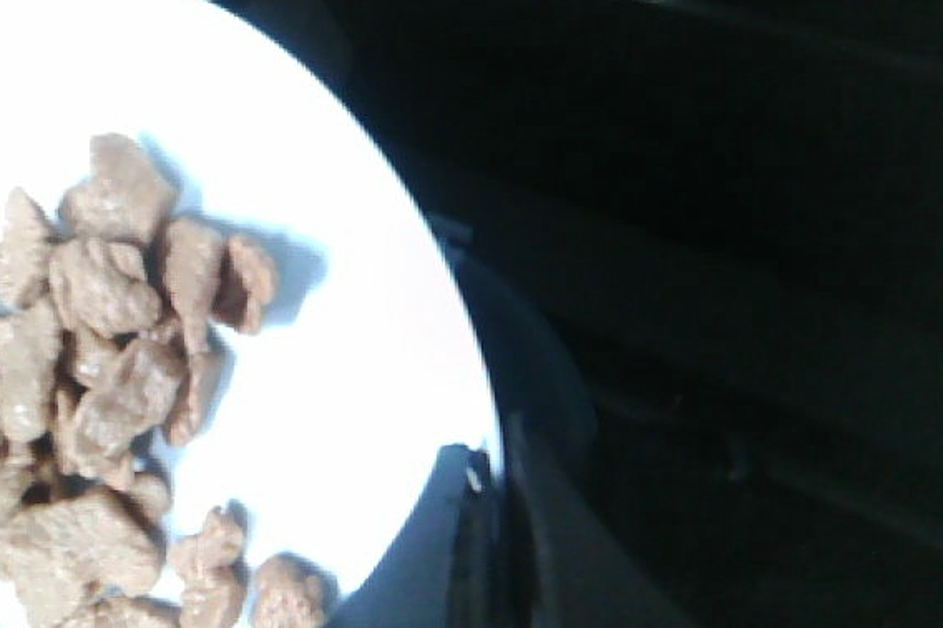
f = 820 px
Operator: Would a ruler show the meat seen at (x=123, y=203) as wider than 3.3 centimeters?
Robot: Nope.
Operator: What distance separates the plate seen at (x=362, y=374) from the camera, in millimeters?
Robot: In camera coordinates, the plate seen at (x=362, y=374) has a depth of 138 millimeters.
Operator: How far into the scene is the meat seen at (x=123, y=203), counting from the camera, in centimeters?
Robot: The depth of the meat seen at (x=123, y=203) is 15.0 centimeters.
